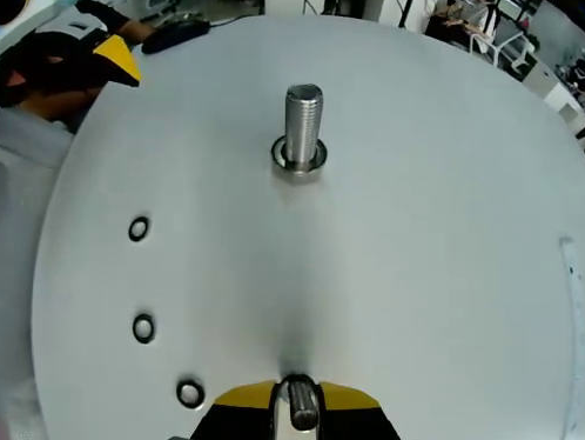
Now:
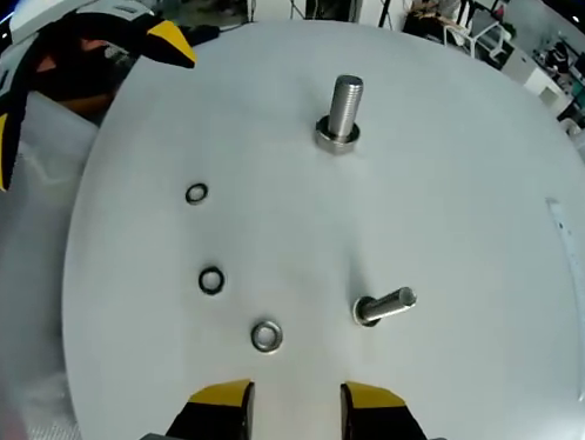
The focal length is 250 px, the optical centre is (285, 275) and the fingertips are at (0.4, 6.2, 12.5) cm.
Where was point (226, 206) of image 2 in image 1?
[167, 242]
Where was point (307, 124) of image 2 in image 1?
[265, 146]
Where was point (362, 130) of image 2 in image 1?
[328, 152]
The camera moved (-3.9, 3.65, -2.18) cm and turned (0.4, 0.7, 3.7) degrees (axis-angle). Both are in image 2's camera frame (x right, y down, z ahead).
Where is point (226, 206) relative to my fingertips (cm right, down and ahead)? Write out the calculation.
Same point in image 1: (167, 242)
Lens distortion: too large to triangulate
Depth by eye ≈ 16.8 cm
Right of the camera ≈ -4.2 cm
Down from the camera ≈ -4.8 cm
From the fingertips = (right, down, depth) - fingertips = (-4.2, -4.8, 16.8) - (0.4, 6.2, 12.5) = (-4.6, -11.0, 4.3) cm
Would closing now pinch that exact spot? no
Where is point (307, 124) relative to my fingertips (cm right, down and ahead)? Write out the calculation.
Same point in image 1: (265, 146)
Lens distortion: too large to triangulate
Depth by eye ≈ 19.1 cm
Right of the camera ≈ 1.9 cm
Down from the camera ≈ -13.3 cm
From the fingertips = (right, down, depth) - fingertips = (1.9, -13.3, 19.1) - (0.4, 6.2, 12.5) = (1.5, -19.5, 6.6) cm
Would closing now pinch that exact spot? no
